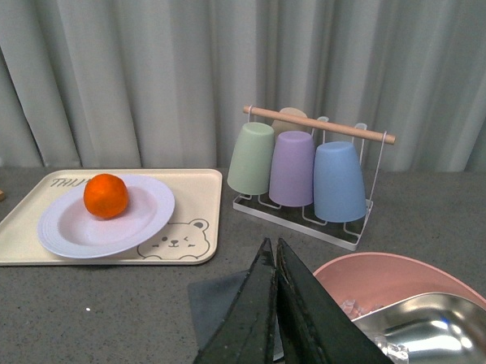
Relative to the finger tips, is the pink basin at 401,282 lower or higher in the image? The pink basin at 401,282 is lower in the image.
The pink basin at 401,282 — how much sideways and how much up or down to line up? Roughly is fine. Shift 7 inches right and 9 inches down.
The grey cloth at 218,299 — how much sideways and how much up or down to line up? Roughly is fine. Shift 1 inch left and 12 inches down.
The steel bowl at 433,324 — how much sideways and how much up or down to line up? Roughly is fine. Shift 7 inches right and 9 inches down.
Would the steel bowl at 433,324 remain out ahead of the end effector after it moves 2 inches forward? yes
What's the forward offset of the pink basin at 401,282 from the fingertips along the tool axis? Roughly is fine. 7 inches or so.
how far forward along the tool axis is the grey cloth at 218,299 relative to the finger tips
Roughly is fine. Roughly 8 inches.
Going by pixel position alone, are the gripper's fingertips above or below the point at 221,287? In the image, the gripper's fingertips are above the point at 221,287.
